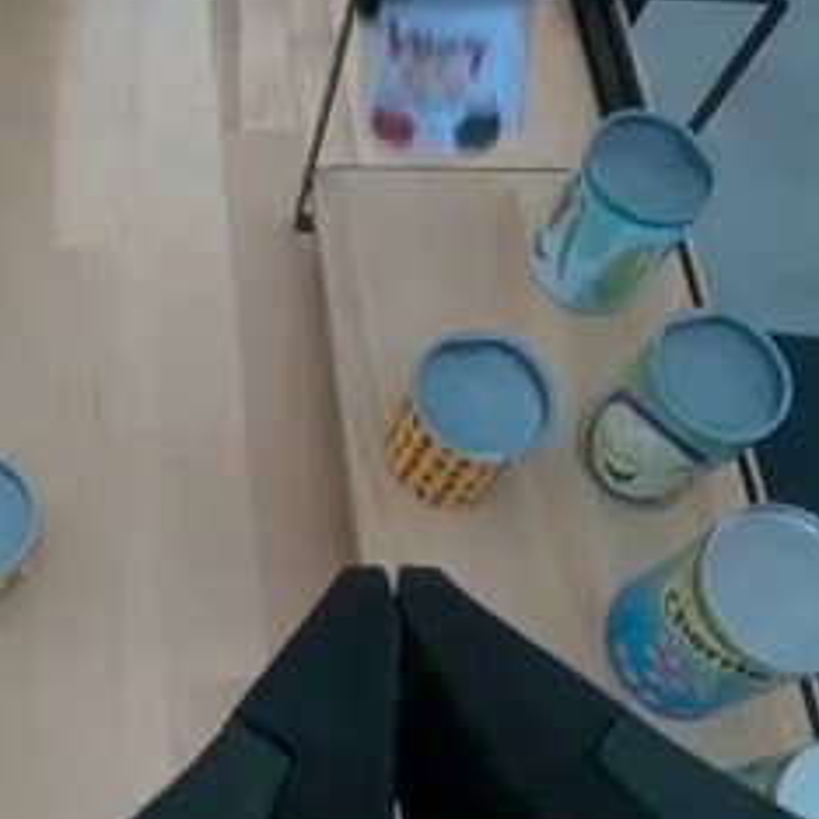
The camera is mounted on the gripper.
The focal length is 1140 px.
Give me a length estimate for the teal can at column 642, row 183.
That's around 10.1 centimeters.
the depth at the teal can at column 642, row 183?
The teal can at column 642, row 183 sits about 53.1 centimeters away.
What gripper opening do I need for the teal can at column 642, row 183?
Looks like 5.7 centimeters.
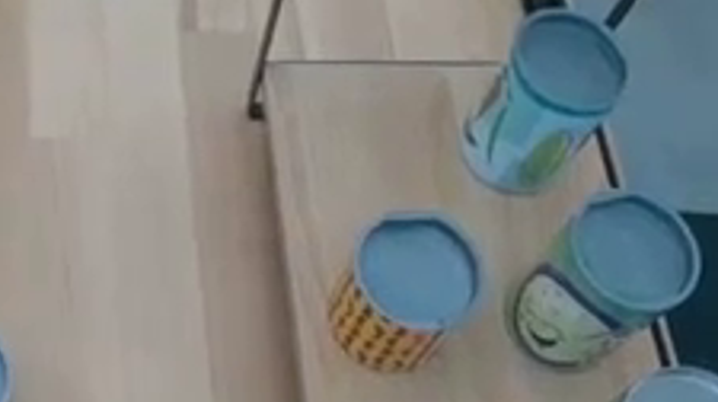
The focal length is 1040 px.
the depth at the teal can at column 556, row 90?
The teal can at column 556, row 90 sits about 52.5 centimeters away.
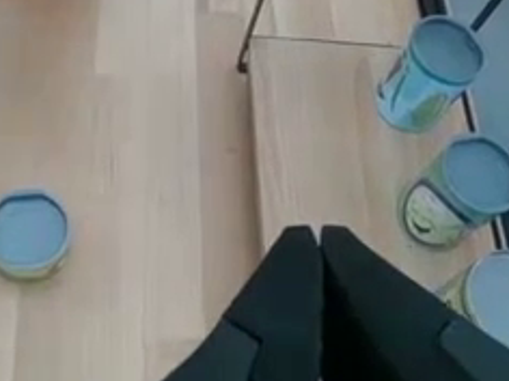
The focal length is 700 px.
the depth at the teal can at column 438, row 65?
The teal can at column 438, row 65 sits about 55.5 centimeters away.
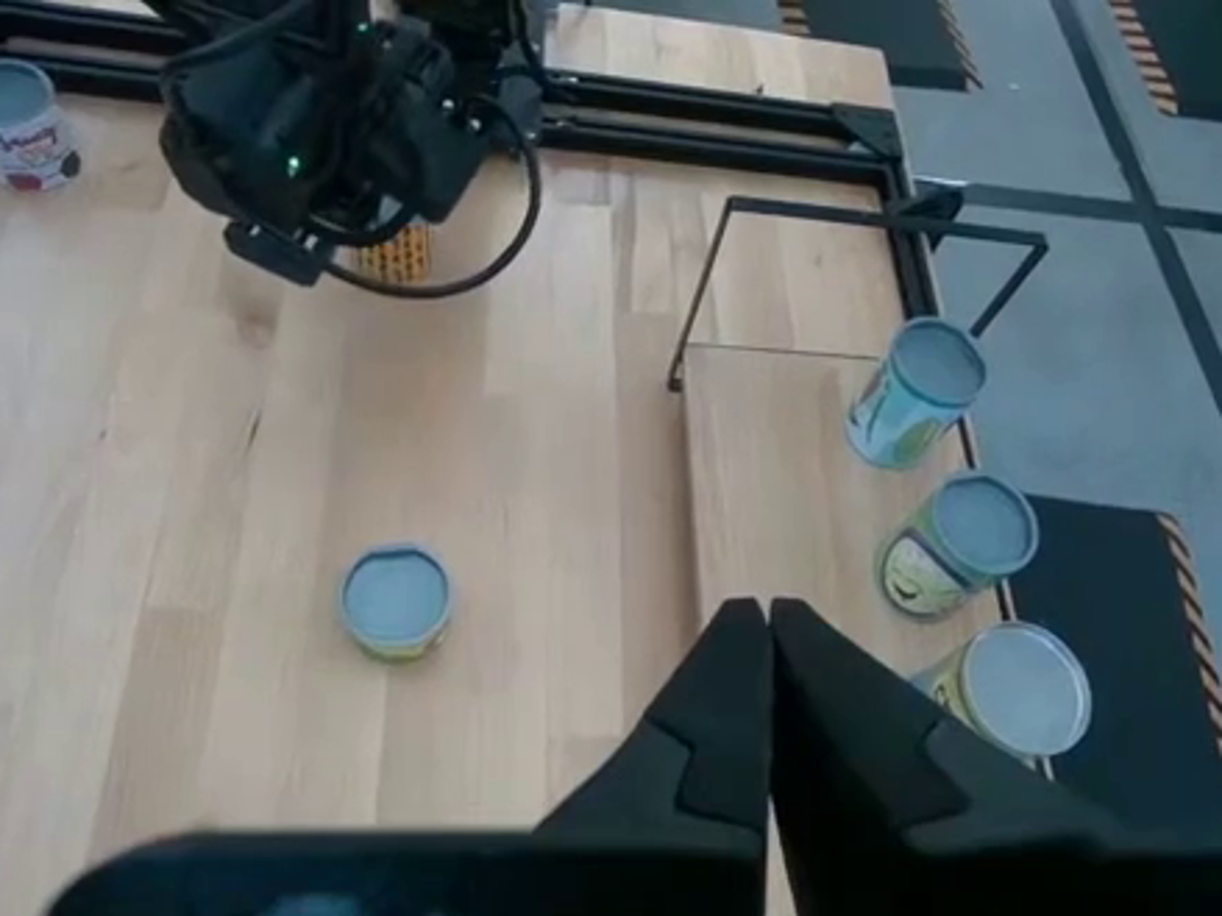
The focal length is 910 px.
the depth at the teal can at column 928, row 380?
The teal can at column 928, row 380 sits about 55.3 centimeters away.
